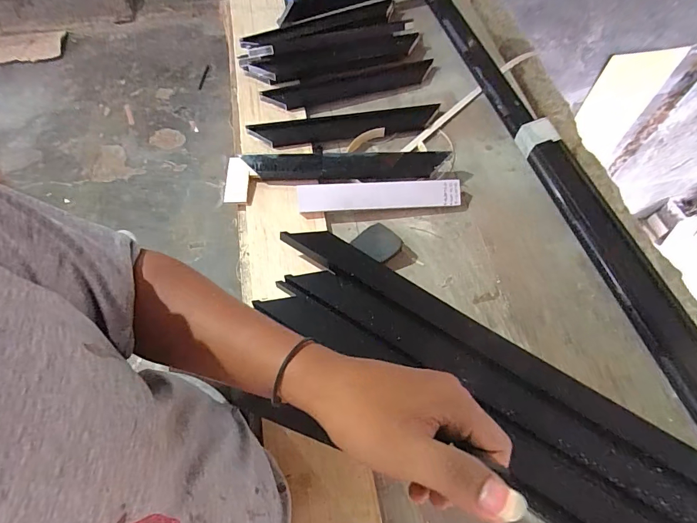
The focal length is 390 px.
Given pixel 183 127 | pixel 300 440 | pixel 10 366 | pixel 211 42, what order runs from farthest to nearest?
pixel 211 42, pixel 183 127, pixel 300 440, pixel 10 366

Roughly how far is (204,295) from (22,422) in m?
0.16

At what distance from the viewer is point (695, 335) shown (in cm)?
51.4

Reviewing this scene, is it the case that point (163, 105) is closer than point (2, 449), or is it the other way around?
point (2, 449)

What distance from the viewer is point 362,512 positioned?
443 mm

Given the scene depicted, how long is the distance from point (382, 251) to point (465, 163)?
0.27m

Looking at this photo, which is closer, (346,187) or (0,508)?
(0,508)

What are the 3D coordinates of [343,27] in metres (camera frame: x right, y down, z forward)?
(-0.011, -0.528, 0.872)

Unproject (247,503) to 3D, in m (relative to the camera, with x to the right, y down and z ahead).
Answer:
(-0.082, 0.197, 0.314)

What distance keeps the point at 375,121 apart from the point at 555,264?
16.40 inches

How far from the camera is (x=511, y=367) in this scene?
1.654ft

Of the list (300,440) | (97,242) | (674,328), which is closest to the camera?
(97,242)

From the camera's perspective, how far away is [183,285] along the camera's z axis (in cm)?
31.3

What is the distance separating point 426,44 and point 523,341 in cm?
71.4

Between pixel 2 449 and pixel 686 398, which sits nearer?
pixel 2 449

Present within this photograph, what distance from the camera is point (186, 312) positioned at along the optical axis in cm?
29.6

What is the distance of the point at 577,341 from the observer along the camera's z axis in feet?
1.81

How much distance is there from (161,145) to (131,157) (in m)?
0.14

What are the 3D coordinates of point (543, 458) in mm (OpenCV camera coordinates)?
(230, 233, 456)

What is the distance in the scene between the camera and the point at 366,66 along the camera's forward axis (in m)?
0.84

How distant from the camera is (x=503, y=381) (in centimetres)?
49.7

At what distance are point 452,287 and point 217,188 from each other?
1.36 m

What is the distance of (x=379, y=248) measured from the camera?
2.009ft
